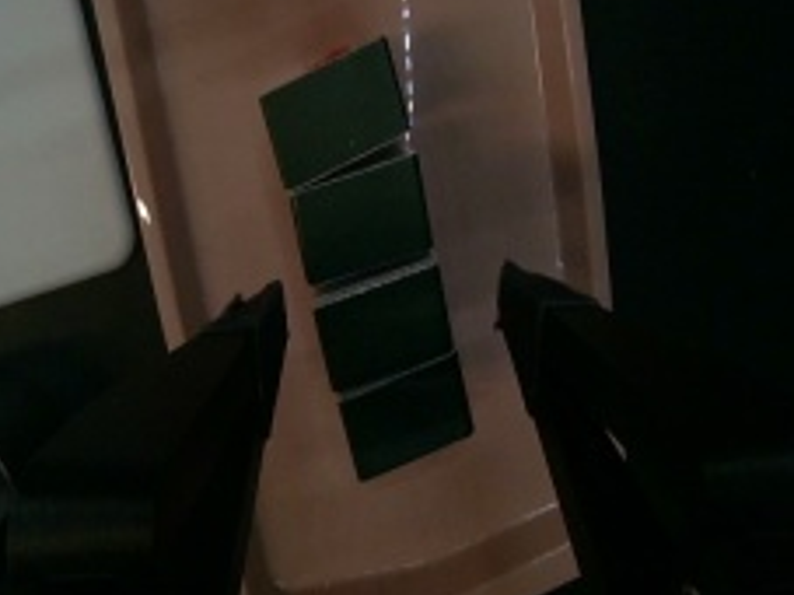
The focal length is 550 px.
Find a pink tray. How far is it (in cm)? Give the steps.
Pixel: (477, 1)
Endpoints: (146, 246), (601, 192)
Span in pixels = √((601 - 146)² + (246 - 192)²) = 458 px
True span ≈ 16.3 cm
Distance = focal length · true span / span in pixels = 550 · 16.3 / 458 = 19.6 cm
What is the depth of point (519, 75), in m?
0.201
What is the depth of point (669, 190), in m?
0.213
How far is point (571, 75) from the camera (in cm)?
19.4
